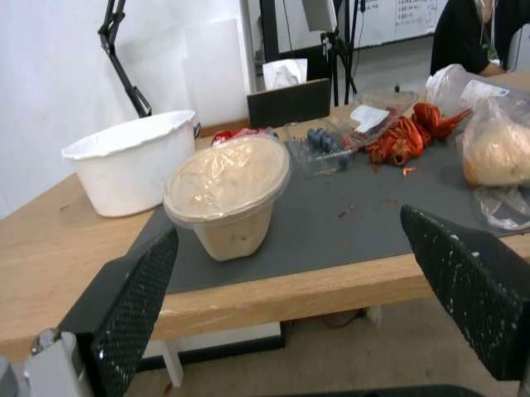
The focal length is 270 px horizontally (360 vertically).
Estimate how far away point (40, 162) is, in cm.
85.7
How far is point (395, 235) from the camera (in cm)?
27.9
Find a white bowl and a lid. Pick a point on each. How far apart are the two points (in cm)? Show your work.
White bowl: at (124, 163), depth ≈ 39.5 cm
Lid: at (238, 174), depth ≈ 38.3 cm
Gap in the image plane ≈ 17.0 cm
Depth gap = 39.5 - 38.3 = 1.2 cm
Distance = √(gap in the image plane² + depth gap²) = √(17.0² + 1.2²) = 17.0 cm
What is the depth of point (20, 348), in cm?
25.8
